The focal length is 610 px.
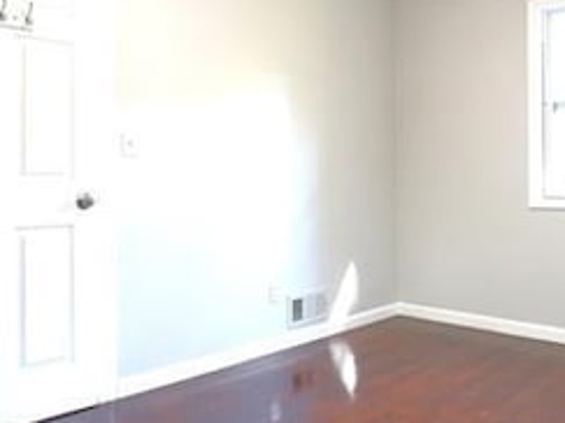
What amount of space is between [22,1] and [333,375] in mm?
2358

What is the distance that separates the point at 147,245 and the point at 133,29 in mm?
1084

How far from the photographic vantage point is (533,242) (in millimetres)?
3913

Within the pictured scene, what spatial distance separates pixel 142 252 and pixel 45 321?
0.55 m

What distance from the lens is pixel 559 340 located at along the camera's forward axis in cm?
381

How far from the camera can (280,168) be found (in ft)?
12.6

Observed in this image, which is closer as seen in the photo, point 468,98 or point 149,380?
point 149,380

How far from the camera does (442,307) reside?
4425 millimetres

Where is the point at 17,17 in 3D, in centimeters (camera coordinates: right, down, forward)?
(-113, -85, 265)

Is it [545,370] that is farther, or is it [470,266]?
[470,266]

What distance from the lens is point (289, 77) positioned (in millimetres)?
3845

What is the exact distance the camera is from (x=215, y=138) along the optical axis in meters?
3.44

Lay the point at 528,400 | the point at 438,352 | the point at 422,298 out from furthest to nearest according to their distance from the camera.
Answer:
the point at 422,298, the point at 438,352, the point at 528,400

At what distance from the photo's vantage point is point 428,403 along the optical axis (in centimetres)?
288

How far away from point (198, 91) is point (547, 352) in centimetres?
253

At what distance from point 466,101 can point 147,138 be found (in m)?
2.28

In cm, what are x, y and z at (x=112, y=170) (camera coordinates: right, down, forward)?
(-80, -21, 300)

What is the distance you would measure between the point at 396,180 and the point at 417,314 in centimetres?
101

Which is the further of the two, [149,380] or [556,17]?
[556,17]

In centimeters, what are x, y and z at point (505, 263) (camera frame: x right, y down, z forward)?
(151, 33, 406)

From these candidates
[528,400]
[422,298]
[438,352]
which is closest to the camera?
[528,400]

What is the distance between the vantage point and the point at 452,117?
428 cm

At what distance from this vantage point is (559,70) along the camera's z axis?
3.78m
